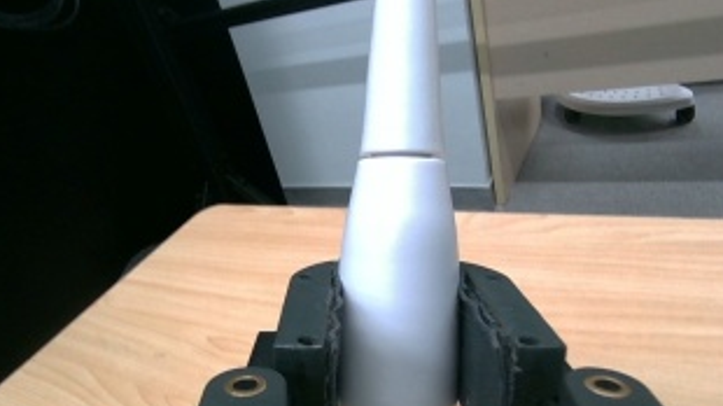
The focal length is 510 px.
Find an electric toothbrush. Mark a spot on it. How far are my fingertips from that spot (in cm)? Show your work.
Where the fingertips would meet: at (391, 311), depth: about 11.2 cm
Electric toothbrush: at (395, 274), depth: about 9.1 cm
Ahead = object depth - fingertip depth = 9.1 - 11.2 = -2.1 cm
Right of the fingertips: about -0.1 cm
Down from the fingertips: about -0.8 cm
Straight-line distance = sqrt(ahead^2 + right^2 + down^2) = sqrt((-2.1)^2 + (-0.1)^2 + (-0.8)^2) = 2.2 cm
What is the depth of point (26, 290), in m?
1.116
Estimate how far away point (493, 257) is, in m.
0.366
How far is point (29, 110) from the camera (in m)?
1.073
